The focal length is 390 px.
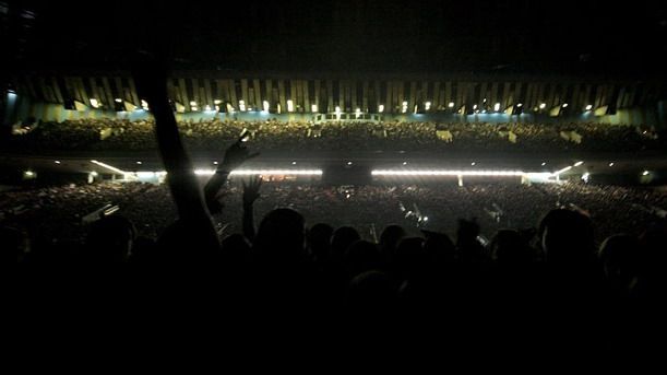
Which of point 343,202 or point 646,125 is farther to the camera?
point 646,125

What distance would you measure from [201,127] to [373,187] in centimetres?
939

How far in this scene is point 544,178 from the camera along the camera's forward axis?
71.2 feet

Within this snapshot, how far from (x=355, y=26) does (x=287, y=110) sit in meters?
6.80

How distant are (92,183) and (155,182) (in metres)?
3.35

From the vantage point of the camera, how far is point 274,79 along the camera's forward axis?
845 inches

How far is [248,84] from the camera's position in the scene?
2233cm

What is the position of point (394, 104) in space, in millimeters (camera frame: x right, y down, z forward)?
(3691, -5010, 23250)

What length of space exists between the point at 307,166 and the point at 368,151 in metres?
3.50

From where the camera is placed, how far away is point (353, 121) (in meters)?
22.1

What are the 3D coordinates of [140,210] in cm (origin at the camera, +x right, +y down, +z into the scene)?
(-775, 92, 1544)

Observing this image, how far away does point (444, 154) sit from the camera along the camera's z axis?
18938 mm

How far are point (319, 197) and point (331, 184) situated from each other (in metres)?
2.94

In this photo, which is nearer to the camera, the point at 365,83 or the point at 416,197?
the point at 416,197

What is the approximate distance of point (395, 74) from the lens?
21000 millimetres

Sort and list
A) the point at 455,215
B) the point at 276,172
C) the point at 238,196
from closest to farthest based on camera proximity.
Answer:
the point at 455,215, the point at 238,196, the point at 276,172

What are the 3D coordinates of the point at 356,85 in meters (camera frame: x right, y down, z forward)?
(1.32, -5.86, 22.22)

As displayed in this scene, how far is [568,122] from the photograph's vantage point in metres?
23.0

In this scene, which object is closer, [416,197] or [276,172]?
[416,197]

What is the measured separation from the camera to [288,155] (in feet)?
61.6

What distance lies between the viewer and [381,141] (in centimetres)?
1914

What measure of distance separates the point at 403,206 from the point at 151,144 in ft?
41.1

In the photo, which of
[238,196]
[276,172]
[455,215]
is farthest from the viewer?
[276,172]
